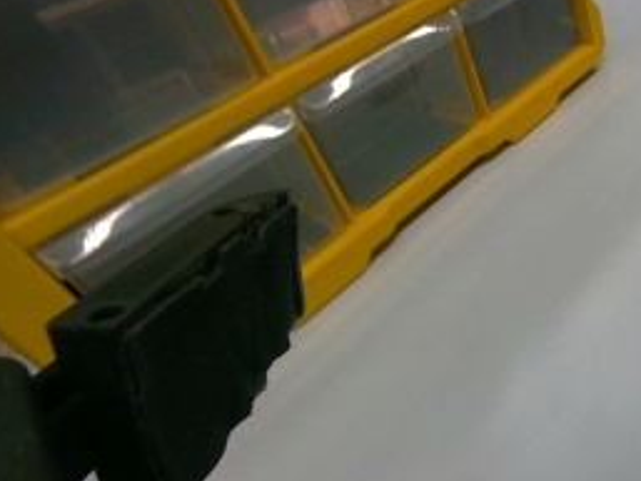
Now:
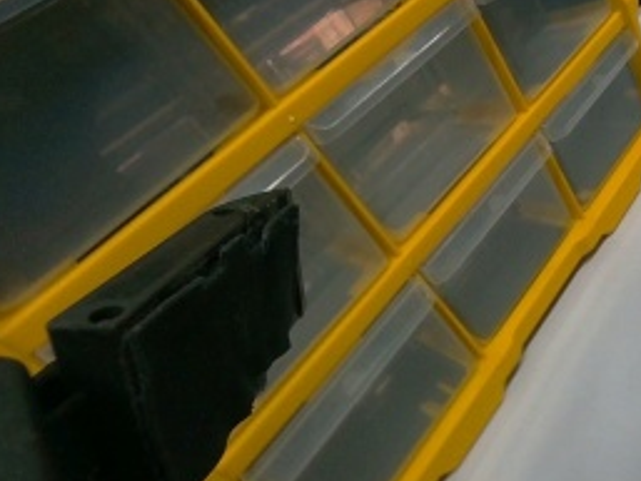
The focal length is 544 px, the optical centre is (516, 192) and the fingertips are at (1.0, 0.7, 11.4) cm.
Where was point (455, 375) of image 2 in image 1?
[316, 234]
